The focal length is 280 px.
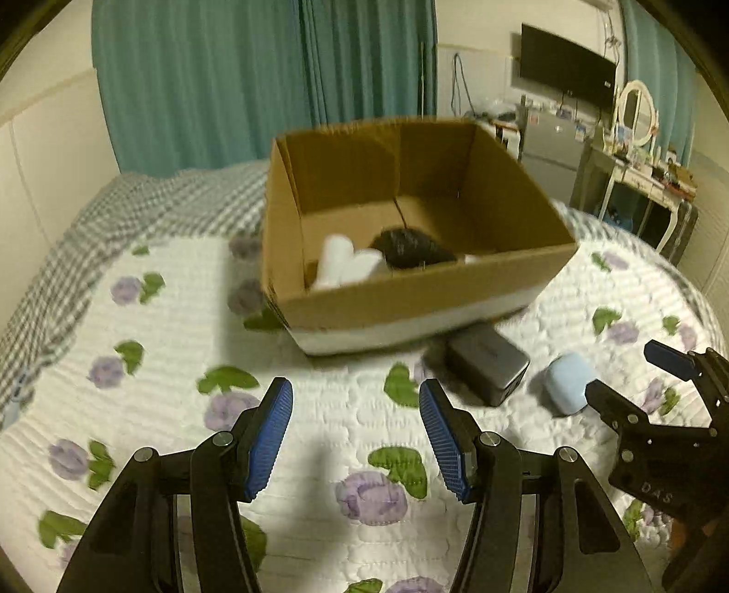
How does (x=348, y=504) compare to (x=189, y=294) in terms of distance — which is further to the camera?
(x=189, y=294)

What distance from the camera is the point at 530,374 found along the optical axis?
21.0 cm

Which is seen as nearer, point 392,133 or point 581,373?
point 581,373

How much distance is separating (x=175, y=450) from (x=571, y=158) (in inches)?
76.96

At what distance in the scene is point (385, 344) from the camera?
0.211 meters

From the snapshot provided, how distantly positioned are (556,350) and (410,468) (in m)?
0.173

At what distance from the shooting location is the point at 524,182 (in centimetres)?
20.7

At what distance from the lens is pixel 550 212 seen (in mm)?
184

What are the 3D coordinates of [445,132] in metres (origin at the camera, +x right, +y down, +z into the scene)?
(0.087, -0.175, 0.257)

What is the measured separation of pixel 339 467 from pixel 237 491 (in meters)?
0.126

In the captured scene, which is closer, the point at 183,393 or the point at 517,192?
the point at 183,393

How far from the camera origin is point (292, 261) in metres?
0.223

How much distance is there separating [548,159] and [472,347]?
1672 millimetres

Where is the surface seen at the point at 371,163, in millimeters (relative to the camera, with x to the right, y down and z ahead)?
(9, -142, 280)

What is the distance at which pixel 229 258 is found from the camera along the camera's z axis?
290 mm

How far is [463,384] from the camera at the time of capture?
213mm

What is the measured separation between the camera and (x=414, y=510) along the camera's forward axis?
0.470 ft

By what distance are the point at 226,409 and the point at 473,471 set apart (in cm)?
18.2

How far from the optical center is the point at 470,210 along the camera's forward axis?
31.5cm

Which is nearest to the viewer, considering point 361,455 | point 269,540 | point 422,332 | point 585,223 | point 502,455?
point 502,455

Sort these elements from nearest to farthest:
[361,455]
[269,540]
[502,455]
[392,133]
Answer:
[502,455]
[269,540]
[361,455]
[392,133]

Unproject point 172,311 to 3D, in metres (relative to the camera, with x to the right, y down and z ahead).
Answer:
(-0.191, 0.013, 0.236)

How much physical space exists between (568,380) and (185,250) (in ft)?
1.364
